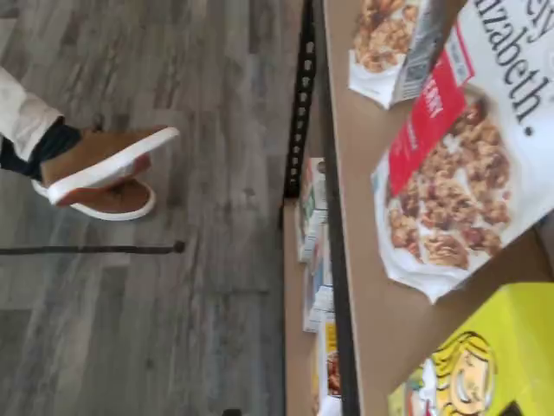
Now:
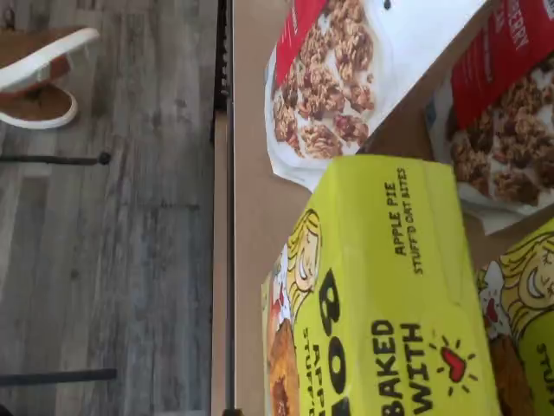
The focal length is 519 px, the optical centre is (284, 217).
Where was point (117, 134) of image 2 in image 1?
[191, 223]
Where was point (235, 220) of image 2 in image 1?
[354, 326]
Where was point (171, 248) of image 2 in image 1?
[243, 335]
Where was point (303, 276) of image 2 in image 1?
[463, 399]
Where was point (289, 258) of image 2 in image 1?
[438, 376]
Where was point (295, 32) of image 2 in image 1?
[414, 147]
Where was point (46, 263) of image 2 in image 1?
[123, 351]
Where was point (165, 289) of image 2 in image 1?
[237, 379]
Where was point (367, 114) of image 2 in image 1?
[501, 227]
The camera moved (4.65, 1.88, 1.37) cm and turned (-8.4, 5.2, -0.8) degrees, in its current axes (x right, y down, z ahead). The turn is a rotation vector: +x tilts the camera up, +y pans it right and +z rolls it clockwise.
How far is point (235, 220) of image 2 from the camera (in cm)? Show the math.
In image 1: (354, 326)
Lens distortion: small
With the camera's turn undone = (354, 326) rotated by (8.4, -5.2, 0.8) degrees = (305, 248)
Parallax in x = 305 - 235 = 70 px
Pixels from centre = 305 - 284 = 21 px
Depth = (focal length × move right - pixels from centre × move ahead) / parallax = (519 × 4.65 - 21 × 1.37) / 70 = (2413.35 - 28.77) / 70 = 2384.58 / 70 = 34.1 cm
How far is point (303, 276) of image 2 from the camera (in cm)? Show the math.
In image 1: (463, 399)
Lens distortion: small
With the camera's turn undone = (463, 399) rotated by (8.4, -5.2, 0.8) degrees = (404, 316)
Parallax in x = 404 - 303 = 101 px
Pixels from centre = 404 - 284 = 120 px
Depth = (focal length × move right - pixels from centre × move ahead) / parallax = (519 × 4.65 - 120 × 1.37) / 101 = (2413.35 - 164.4) / 101 = 2248.95 / 101 = 22.3 cm
